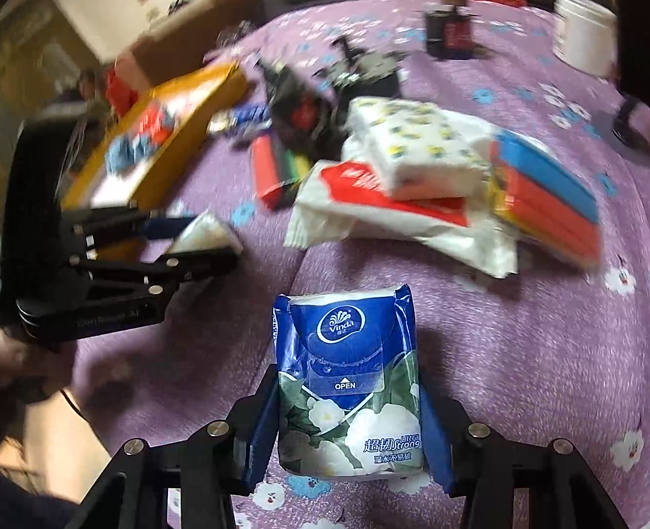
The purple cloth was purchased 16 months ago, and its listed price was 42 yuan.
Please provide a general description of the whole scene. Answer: A surface covered with a purple floral cloth holds an assortment of small packaged items, a yellow-rimmed container and a white tub. A black gripper is positioned in the foreground, and another black gripping device is visible at the left.
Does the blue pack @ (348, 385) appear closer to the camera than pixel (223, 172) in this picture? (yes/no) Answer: Yes
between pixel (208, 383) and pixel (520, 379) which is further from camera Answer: Pixel (208, 383)
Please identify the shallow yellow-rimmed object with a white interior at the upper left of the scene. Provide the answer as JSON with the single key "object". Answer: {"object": "tray"}
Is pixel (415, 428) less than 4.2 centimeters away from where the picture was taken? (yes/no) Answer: No
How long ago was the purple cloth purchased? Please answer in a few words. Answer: 16 months ago
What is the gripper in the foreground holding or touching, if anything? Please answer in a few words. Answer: A blue Vinda tissue pack
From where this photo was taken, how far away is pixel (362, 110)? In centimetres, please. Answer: 15.0 centimeters
